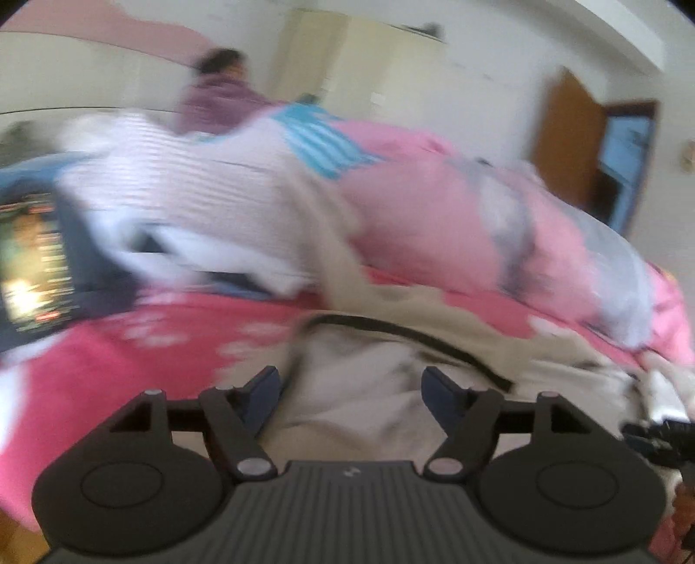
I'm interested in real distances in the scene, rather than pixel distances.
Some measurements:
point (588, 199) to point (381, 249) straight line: 2.638 meters
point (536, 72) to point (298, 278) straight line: 2.840 meters
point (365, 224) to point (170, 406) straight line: 0.522 meters
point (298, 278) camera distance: 0.390 meters
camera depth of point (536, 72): 1.850 meters
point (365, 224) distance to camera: 0.572 meters
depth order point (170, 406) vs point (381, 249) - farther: point (381, 249)
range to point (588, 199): 2.136 meters
